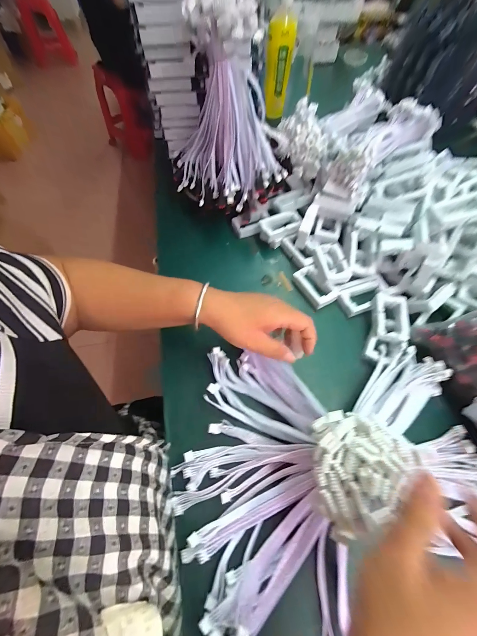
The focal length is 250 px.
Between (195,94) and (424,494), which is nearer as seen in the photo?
(424,494)

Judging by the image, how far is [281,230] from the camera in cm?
41.9

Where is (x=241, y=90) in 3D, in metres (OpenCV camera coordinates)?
(0.004, -0.309, 0.341)

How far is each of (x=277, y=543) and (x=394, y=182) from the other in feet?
1.679

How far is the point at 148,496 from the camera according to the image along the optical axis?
0.603 feet

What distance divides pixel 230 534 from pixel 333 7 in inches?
47.12

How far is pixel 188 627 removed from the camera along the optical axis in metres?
0.244

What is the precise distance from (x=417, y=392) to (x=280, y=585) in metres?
0.239

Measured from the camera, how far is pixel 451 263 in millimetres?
366

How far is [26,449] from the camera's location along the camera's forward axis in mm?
140

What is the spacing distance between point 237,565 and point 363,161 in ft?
1.667

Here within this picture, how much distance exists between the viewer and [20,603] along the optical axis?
0.109m

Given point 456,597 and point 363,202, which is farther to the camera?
point 363,202

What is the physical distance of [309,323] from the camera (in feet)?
0.885

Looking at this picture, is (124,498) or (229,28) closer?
(124,498)

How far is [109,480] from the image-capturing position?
0.166 metres

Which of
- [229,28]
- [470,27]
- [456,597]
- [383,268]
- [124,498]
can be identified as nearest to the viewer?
[456,597]

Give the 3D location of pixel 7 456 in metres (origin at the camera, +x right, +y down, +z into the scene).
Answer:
(-0.123, 0.074, 0.133)

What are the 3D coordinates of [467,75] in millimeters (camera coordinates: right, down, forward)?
(472, -499, 517)

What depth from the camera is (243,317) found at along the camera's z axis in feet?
0.876

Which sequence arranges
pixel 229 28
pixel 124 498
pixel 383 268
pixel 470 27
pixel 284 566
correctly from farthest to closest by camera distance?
pixel 470 27 → pixel 383 268 → pixel 229 28 → pixel 284 566 → pixel 124 498

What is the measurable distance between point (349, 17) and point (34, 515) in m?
1.268

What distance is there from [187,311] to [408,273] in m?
0.338
